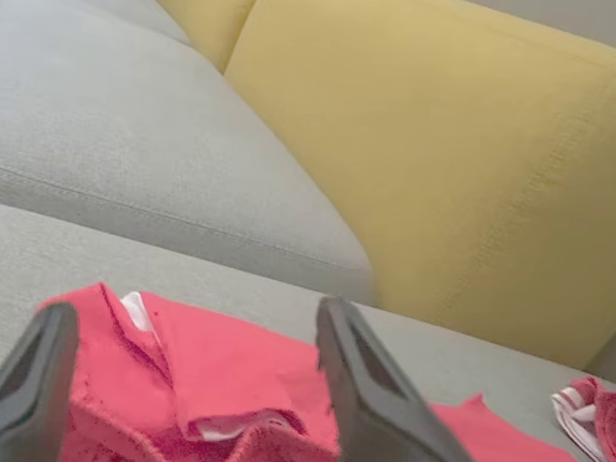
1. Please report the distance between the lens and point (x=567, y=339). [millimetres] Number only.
864
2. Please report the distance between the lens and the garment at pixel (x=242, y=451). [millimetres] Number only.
227
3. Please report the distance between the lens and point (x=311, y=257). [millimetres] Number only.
737
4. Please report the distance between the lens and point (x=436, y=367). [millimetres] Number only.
496
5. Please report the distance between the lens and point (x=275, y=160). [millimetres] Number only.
934
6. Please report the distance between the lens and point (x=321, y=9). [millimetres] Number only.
1269
